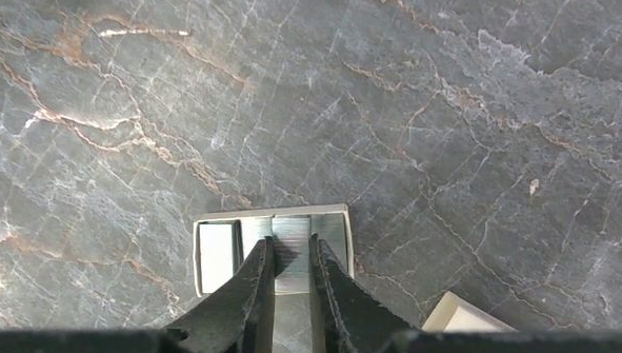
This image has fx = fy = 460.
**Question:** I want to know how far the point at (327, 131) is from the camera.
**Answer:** 17.1 centimetres

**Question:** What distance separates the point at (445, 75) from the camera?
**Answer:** 16.8 centimetres

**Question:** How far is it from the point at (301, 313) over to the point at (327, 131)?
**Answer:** 7.2 centimetres

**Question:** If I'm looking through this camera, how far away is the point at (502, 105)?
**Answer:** 16.8 centimetres

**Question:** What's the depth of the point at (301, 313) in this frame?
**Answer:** 17.9 centimetres

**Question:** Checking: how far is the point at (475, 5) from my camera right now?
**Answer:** 16.5 centimetres

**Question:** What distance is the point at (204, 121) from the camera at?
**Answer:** 17.1 centimetres

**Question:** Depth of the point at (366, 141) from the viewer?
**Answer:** 17.1 centimetres

